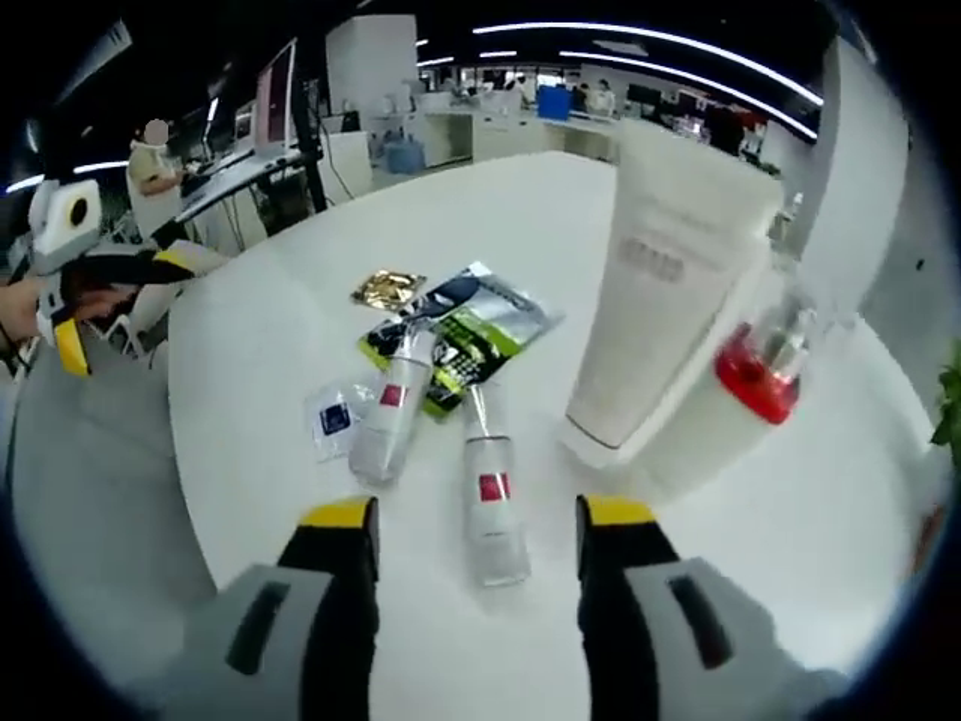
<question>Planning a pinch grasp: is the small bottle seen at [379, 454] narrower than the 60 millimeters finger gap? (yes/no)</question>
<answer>yes</answer>
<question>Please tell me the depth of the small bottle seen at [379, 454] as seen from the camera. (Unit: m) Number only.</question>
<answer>0.166</answer>
